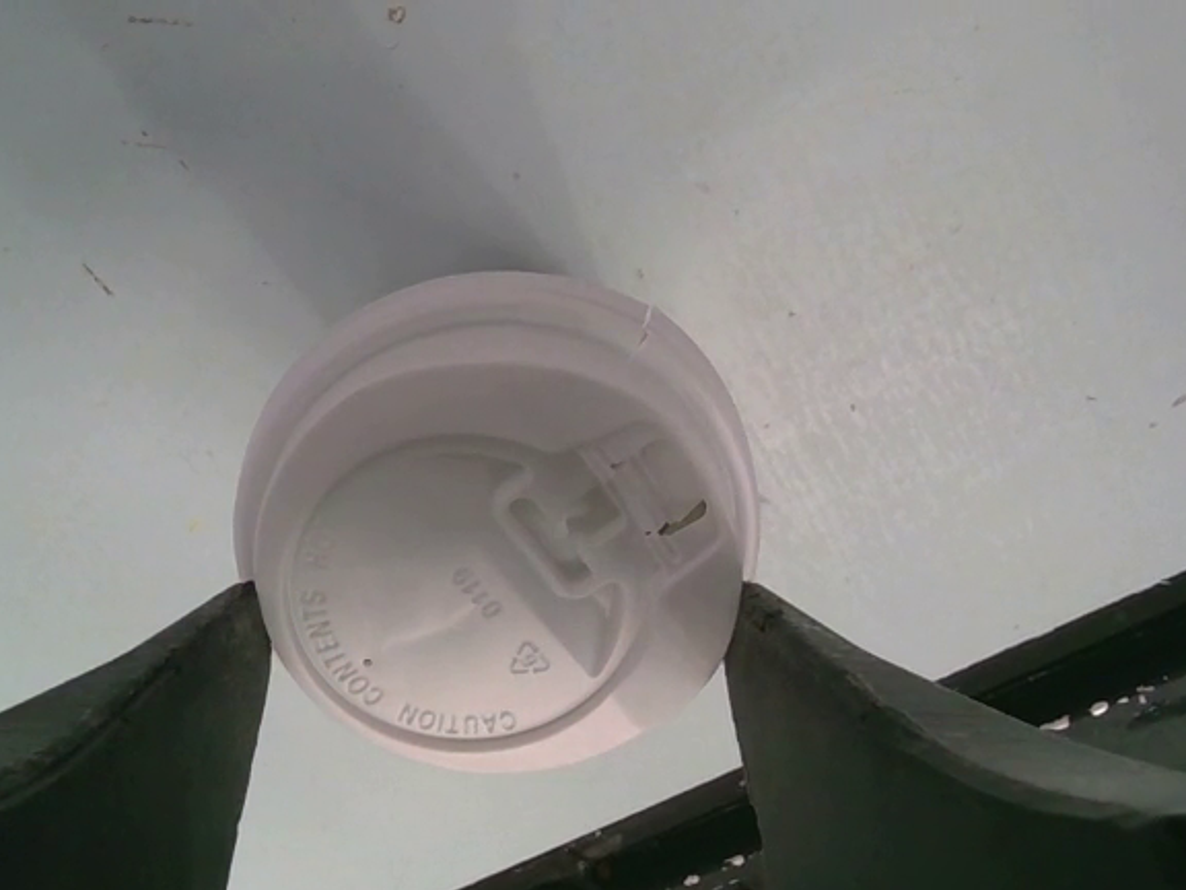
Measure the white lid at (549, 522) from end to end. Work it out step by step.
Actual span ≈ 8.4 cm
Opposite edges: (235, 522), (756, 522)
Span in pixels = 756 - 235 = 521 px
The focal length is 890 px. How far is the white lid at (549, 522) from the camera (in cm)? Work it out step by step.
Depth = focal length × actual span / span in pixels = 890 × 8.4 / 521 = 14.3 cm
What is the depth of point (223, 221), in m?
0.23
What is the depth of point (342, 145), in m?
0.22
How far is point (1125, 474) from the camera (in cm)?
25.6
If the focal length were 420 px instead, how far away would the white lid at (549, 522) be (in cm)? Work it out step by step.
Depth = focal length × actual span / span in pixels = 420 × 8.4 / 521 = 6.8 cm
